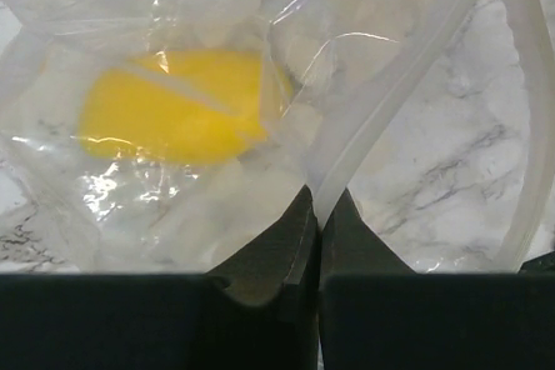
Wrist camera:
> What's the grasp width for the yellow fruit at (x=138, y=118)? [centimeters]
roughly 6.7 centimeters
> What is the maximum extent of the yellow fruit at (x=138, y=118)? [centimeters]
roughly 11.8 centimeters
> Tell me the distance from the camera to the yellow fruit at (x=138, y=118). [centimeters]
roughly 29.1 centimeters
